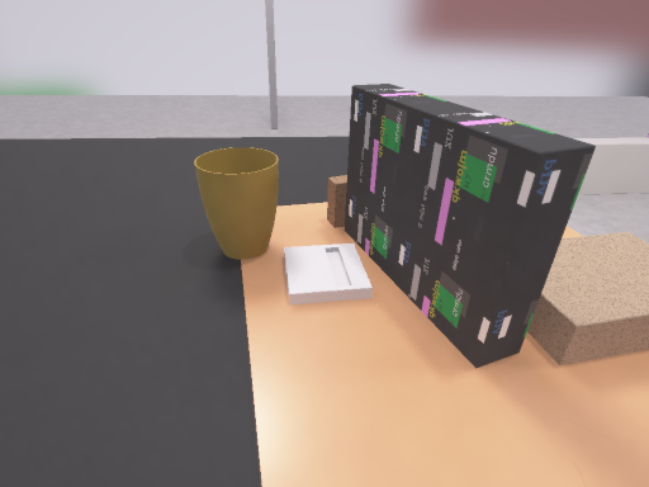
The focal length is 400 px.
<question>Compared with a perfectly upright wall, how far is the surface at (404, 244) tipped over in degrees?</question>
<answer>0</answer>
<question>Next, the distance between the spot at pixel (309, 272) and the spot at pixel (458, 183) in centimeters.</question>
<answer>16.5</answer>
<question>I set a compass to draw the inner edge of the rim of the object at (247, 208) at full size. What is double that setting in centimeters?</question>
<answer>7.9</answer>
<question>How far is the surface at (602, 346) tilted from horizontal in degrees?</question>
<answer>90</answer>
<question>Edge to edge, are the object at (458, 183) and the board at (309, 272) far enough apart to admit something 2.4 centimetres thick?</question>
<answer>No.</answer>
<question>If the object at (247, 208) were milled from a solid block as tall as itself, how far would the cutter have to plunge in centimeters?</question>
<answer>9.6</answer>
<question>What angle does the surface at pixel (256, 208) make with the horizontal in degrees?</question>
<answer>84</answer>
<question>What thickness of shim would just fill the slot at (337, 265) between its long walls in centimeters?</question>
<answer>1.5</answer>
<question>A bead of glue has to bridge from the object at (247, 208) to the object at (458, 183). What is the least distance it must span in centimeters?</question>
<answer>8.0</answer>
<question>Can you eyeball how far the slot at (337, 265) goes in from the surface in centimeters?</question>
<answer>0.6</answer>
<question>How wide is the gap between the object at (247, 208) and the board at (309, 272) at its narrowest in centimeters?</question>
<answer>1.9</answer>
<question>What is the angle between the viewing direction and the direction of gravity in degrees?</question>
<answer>60</answer>
